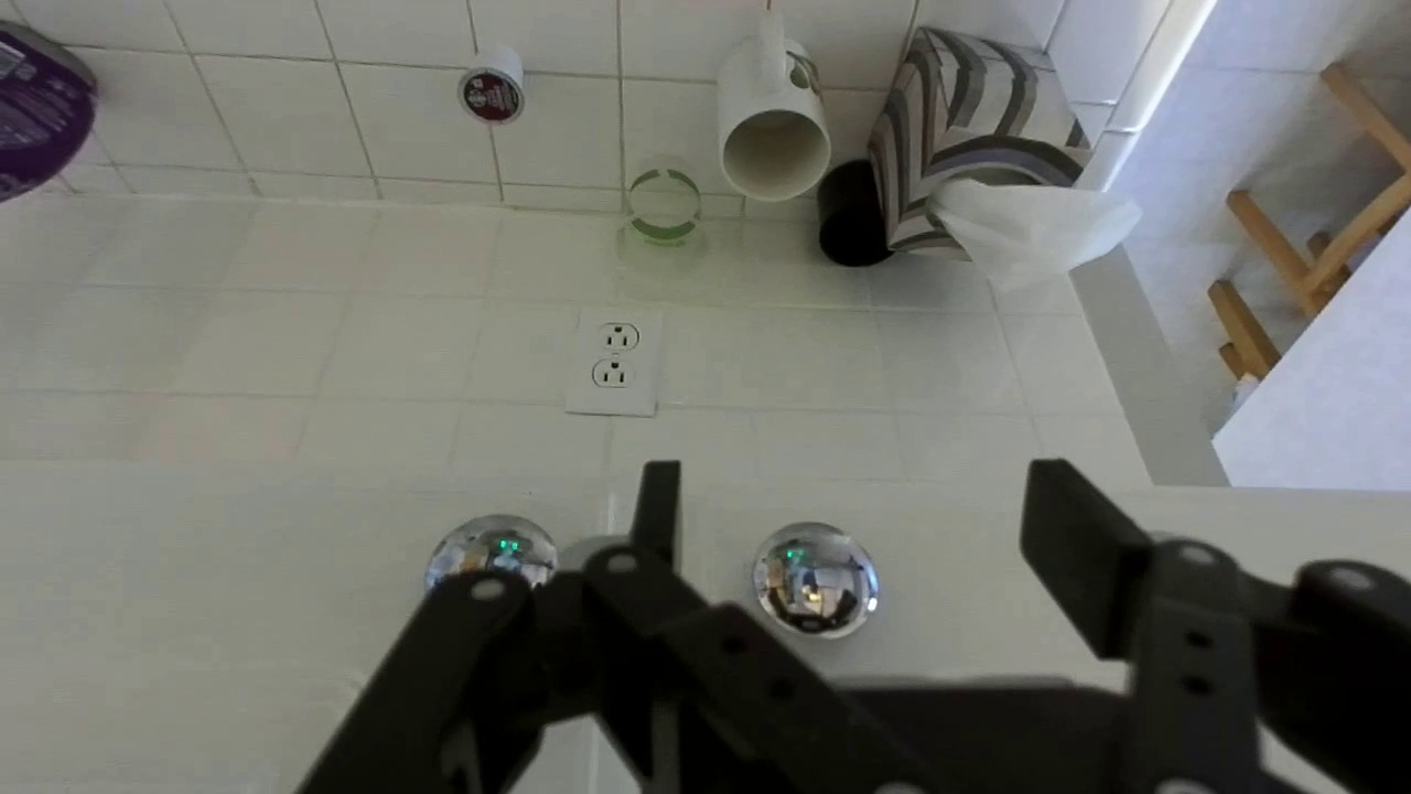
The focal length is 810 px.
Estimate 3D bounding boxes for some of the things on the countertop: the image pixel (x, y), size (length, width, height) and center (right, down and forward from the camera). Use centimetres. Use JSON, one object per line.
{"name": "patterned tissue box", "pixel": [957, 105], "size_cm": [11.4, 10.7, 13.5], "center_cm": [19.8, -19.7, 61.6]}
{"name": "coffee pod", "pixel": [492, 92], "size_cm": [4.6, 4.1, 5.2], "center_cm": [-15.9, -24.5, 62.1]}
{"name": "white mug", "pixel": [775, 141], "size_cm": [8.8, 8.6, 10.5], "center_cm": [4.9, -21.8, 61.2]}

